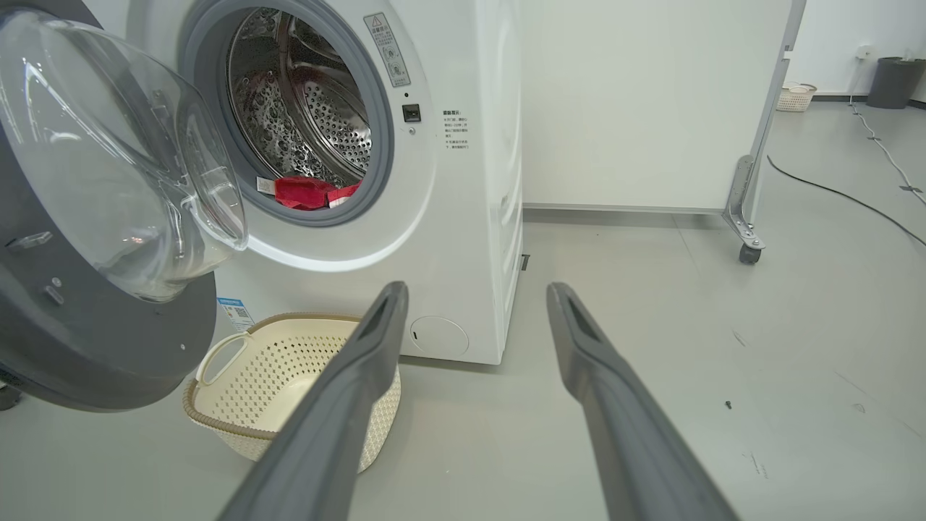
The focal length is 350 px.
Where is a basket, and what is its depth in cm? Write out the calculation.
Position in the image: (242, 404)
Endpoints: (215, 430), (301, 313)
Size in the image = √((301 - 215)² + (430 - 313)²) = 145 px
True size ≈ 24.2 cm
Distance from the camera = focal length · true size / size in the image = 350 · 24.2 / 145 = 58.4 cm
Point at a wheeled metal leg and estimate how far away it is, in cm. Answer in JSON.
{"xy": [750, 250], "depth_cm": 85.4}
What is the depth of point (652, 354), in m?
0.676
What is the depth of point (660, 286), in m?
0.843
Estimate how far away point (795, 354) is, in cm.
63.3
